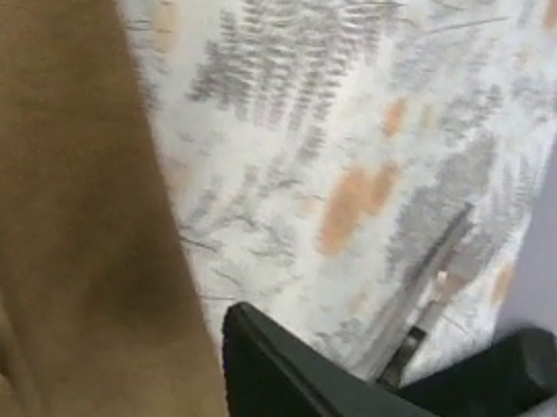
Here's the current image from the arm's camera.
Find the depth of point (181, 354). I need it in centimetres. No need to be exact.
31 cm

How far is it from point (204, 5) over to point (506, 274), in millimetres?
550 mm

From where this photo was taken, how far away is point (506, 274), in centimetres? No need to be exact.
79 cm

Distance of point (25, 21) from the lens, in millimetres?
205 mm

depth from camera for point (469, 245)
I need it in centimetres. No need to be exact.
65 cm

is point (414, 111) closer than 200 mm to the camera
No

